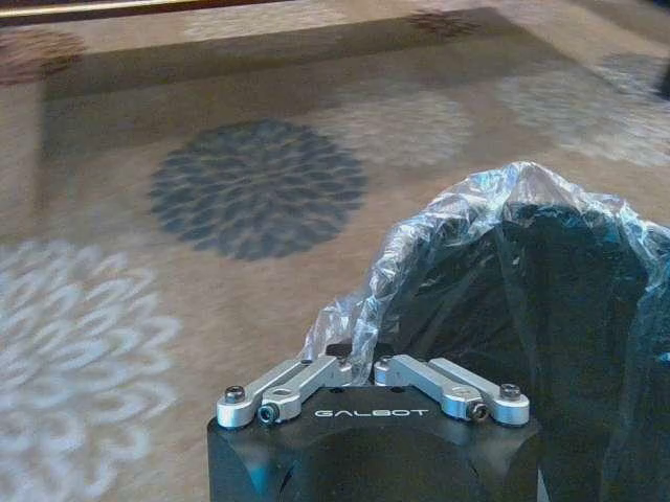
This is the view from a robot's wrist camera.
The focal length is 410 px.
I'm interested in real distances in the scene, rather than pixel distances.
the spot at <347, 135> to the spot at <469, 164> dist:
0.247 m
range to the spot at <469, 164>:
0.793 m
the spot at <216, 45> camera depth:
1.055 m
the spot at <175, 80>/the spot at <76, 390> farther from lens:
The spot at <175, 80>
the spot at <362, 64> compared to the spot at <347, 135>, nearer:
The spot at <347, 135>
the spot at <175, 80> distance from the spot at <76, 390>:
0.728 m
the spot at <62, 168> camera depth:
0.722 m
